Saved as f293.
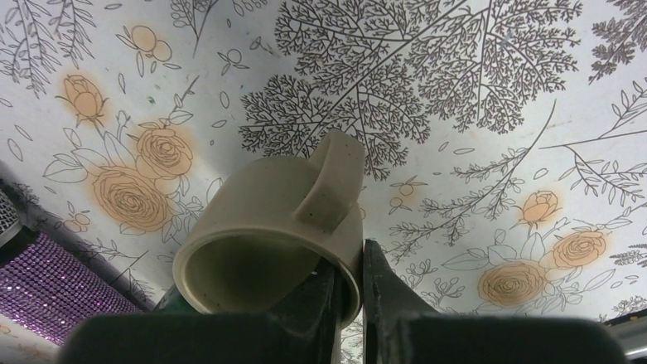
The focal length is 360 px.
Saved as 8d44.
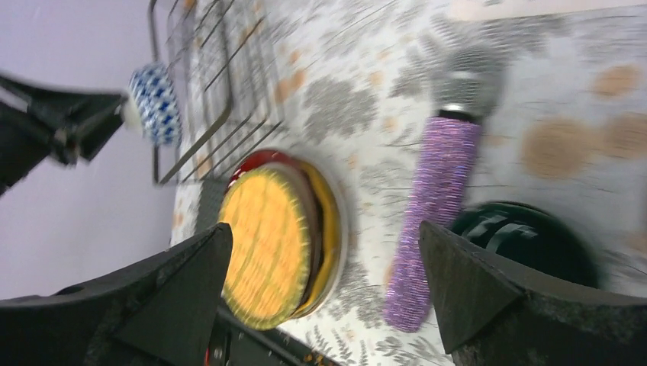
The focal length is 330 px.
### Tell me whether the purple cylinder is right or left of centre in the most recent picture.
right

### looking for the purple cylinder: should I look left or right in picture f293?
left

